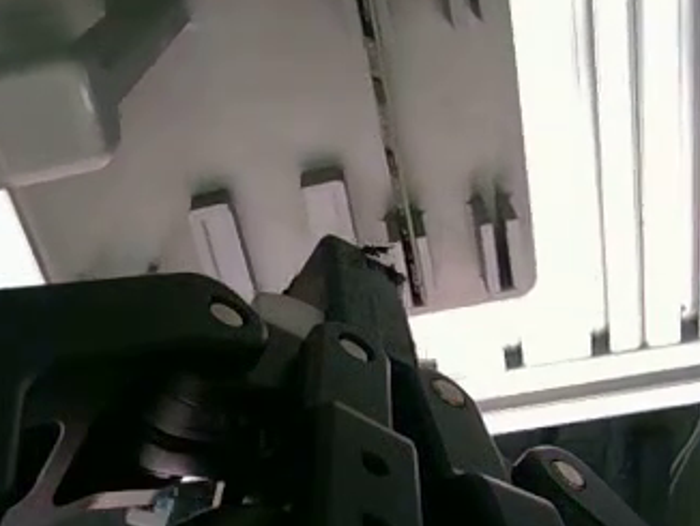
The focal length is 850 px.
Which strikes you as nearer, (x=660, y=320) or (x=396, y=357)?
(x=396, y=357)

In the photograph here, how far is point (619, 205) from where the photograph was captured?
369mm

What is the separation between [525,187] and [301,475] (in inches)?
11.18

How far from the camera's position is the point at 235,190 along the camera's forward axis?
353 millimetres

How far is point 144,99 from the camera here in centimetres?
33.5

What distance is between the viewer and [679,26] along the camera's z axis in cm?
33.8

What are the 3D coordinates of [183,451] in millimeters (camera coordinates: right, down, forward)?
(-21, 24, 107)

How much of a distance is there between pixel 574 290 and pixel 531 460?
277mm

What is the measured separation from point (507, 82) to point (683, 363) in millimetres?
163

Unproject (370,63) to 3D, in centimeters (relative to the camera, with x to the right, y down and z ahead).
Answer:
(0.7, -7.5, 33.2)

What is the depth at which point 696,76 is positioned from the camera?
34.7 centimetres

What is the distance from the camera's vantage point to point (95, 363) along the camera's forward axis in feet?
0.304

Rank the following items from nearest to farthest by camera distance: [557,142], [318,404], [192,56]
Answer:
[318,404], [192,56], [557,142]

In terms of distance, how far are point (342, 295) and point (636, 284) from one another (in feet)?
0.894

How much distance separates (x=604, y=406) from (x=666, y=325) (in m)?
0.049

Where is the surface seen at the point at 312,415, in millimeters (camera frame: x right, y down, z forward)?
(-4, 18, 98)

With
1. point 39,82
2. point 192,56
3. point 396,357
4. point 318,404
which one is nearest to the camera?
point 318,404

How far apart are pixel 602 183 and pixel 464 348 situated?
0.095 metres

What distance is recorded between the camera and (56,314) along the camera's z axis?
0.307 ft

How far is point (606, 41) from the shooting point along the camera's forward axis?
0.339m

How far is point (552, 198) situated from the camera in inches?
14.45

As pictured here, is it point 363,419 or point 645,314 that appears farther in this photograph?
point 645,314

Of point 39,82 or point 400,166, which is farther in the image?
point 400,166
